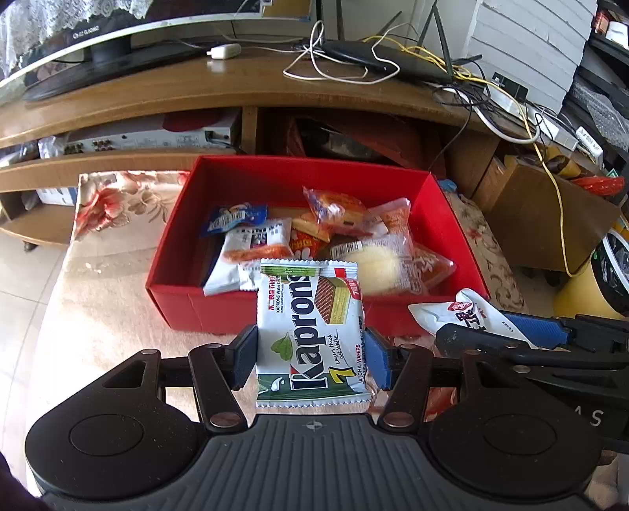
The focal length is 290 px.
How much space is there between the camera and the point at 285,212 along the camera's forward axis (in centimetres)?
35.3

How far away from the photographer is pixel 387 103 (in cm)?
32.5

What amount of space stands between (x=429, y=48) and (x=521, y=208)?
464mm

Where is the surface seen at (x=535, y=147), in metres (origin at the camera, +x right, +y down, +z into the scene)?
(0.380, -0.201, 0.367)

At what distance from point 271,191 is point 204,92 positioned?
0.15m

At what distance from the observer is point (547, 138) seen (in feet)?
1.39

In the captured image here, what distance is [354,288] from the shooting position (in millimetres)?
158

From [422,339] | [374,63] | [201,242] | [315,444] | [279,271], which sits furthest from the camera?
[374,63]

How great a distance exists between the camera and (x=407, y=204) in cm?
33.9

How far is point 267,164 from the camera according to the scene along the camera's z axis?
0.32 meters

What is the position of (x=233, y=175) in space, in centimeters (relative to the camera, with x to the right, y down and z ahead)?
(-9.3, -10.4, 32.1)

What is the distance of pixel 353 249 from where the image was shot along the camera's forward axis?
27.0 centimetres

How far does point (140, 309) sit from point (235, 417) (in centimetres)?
23.9

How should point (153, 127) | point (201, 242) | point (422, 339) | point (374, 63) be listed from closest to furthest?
point (422, 339) → point (201, 242) → point (153, 127) → point (374, 63)

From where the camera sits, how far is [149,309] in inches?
9.83

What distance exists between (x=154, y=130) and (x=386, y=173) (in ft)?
1.07

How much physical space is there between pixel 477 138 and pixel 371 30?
0.36 m

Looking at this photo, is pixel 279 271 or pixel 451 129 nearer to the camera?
pixel 279 271

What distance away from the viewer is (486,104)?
1.408ft

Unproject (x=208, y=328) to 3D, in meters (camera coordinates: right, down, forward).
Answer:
(-0.090, 0.054, 0.235)

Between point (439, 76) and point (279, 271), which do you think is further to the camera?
point (439, 76)

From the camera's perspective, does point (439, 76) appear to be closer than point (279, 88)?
No

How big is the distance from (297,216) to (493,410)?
31.7 centimetres
